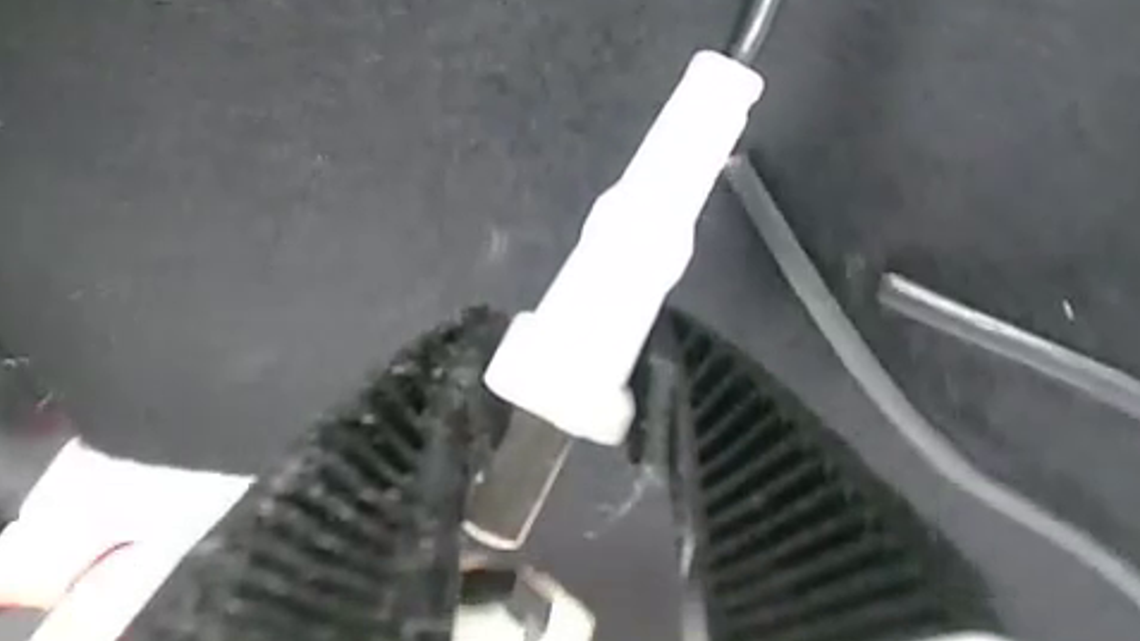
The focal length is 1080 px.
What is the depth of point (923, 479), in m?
0.18
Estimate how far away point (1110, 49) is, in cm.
13.4
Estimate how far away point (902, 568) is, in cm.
9.0
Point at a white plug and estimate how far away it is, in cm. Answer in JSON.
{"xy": [565, 359], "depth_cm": 11.7}
